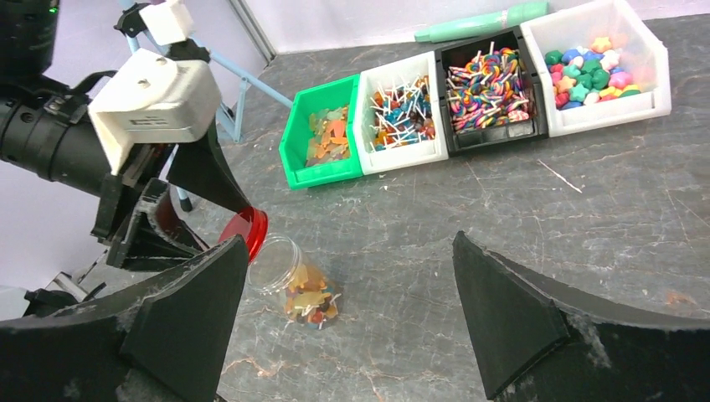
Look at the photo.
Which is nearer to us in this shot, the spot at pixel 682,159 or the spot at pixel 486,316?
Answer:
spot at pixel 486,316
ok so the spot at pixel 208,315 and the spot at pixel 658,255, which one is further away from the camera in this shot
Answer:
spot at pixel 658,255
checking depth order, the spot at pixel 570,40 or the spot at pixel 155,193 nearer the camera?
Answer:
spot at pixel 155,193
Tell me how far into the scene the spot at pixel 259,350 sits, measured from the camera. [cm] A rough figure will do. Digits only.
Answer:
44
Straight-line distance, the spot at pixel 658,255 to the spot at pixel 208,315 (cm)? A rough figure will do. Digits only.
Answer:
40
